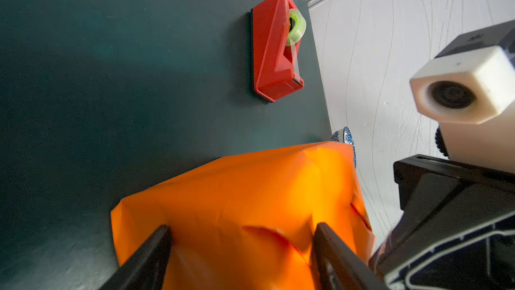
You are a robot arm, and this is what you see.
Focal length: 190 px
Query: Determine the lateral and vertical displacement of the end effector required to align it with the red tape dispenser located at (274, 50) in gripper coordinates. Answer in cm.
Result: Right 5.9 cm; up 5.8 cm.
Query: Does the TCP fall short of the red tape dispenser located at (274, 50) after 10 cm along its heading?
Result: Yes.
